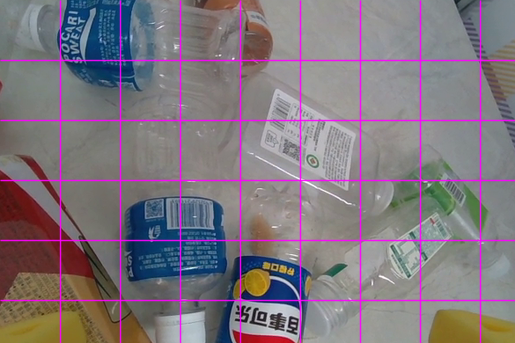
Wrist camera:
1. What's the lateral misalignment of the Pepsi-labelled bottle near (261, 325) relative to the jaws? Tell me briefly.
Roughly 4 mm to the right.
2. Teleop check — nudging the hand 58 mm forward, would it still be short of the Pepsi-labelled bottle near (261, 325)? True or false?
true
